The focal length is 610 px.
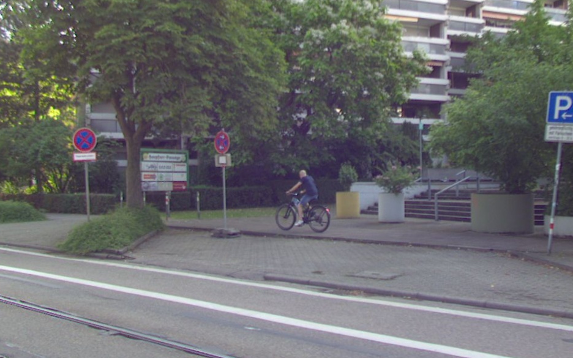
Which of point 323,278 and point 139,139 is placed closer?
point 323,278

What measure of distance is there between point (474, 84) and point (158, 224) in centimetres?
3898

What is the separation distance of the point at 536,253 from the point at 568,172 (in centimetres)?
361

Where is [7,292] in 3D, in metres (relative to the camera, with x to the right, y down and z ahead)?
(-4.23, 1.68, 9.36)

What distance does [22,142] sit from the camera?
31041 millimetres

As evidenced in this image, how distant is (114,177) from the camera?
33064 mm

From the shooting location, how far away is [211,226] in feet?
71.6

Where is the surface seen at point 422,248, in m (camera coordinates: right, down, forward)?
(3.09, 1.55, 13.87)

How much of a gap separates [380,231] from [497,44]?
96.6 ft

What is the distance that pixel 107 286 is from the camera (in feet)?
32.8

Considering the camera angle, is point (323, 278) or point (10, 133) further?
point (10, 133)

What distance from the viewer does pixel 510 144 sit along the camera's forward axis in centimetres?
1500

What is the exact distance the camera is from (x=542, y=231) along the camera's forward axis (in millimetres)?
14779

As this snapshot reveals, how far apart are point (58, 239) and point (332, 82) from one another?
1492cm

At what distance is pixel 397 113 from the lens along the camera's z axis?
2746cm

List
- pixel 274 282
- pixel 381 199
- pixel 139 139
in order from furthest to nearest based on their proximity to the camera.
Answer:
pixel 139 139 → pixel 381 199 → pixel 274 282

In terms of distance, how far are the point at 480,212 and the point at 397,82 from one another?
10.8 meters

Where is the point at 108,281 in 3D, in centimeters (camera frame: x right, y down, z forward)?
(-308, 173, 1066)

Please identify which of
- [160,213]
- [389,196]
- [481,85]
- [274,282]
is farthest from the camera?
[481,85]

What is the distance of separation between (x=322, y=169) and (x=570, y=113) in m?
17.1

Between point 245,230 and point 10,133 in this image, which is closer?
point 245,230

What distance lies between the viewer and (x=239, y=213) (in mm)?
28789

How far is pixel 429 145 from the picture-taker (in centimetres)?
3255
